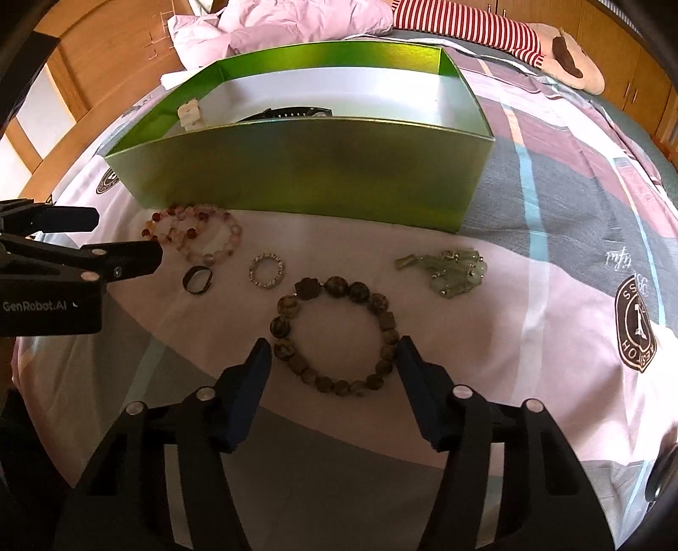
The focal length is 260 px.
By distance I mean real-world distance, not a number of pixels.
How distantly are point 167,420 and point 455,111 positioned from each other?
0.242 metres

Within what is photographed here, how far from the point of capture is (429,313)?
12.8 centimetres

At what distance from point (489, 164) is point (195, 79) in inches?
12.47

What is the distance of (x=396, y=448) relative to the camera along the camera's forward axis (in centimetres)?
9.9

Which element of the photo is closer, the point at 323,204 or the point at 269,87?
the point at 323,204

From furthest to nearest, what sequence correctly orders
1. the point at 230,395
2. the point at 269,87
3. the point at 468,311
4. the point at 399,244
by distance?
1. the point at 269,87
2. the point at 399,244
3. the point at 468,311
4. the point at 230,395

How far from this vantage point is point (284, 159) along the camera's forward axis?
0.413 ft

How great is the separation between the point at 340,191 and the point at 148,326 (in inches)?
5.92

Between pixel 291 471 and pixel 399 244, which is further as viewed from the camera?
pixel 399 244

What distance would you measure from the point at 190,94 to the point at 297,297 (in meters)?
0.264

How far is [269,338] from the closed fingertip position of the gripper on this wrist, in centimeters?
3.5

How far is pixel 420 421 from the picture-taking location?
78mm

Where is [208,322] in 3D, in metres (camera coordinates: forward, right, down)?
(0.138, -0.073, 0.027)

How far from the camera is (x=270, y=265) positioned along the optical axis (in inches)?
5.92

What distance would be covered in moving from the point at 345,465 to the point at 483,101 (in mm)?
396

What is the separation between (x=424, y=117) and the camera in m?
0.217

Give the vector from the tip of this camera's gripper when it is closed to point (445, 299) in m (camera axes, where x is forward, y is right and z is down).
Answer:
(0.001, 0.058, -0.024)

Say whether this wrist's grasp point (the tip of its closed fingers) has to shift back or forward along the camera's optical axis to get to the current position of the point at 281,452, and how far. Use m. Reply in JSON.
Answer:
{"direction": "back", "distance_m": 0.027}

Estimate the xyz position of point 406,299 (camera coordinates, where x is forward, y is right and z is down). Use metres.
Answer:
(0.133, 0.038, 0.012)

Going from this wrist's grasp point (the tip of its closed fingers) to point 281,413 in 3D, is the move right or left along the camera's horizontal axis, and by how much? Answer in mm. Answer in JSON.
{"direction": "left", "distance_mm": 27}

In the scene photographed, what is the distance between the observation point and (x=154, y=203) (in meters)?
0.184

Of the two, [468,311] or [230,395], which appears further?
[468,311]

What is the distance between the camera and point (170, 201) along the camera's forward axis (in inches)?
7.01

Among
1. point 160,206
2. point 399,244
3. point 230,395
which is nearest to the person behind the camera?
point 230,395

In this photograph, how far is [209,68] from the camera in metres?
0.213

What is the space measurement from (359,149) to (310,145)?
0.023m

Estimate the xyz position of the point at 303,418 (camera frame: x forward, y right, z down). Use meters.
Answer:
(0.110, -0.015, 0.067)
